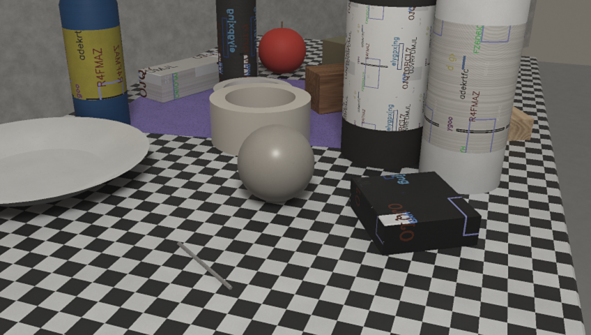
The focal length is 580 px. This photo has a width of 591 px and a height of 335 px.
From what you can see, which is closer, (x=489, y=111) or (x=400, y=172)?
(x=489, y=111)

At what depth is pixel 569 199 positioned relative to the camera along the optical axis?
2460mm

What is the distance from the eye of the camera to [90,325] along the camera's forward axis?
0.354 metres

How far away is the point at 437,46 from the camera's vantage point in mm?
498

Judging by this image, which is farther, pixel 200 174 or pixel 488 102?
pixel 200 174

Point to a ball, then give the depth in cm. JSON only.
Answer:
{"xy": [275, 162], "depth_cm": 46.7}

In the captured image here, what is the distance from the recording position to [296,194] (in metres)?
0.490

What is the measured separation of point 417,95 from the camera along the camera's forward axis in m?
0.547

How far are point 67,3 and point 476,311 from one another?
1.609 ft

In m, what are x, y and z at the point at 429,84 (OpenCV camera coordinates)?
(0.120, -0.074, 0.520)

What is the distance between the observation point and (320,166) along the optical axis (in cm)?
57.8

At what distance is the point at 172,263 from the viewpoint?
417mm

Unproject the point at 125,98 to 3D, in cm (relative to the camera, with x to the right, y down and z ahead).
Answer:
(-19.3, -7.8, 66.0)

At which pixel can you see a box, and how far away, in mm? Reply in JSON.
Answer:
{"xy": [413, 213], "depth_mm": 435}

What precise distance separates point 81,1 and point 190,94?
22.1 centimetres

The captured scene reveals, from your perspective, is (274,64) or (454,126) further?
(274,64)

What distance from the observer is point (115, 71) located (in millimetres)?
635

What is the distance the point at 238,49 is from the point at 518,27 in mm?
395

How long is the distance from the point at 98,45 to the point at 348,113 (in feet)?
0.896
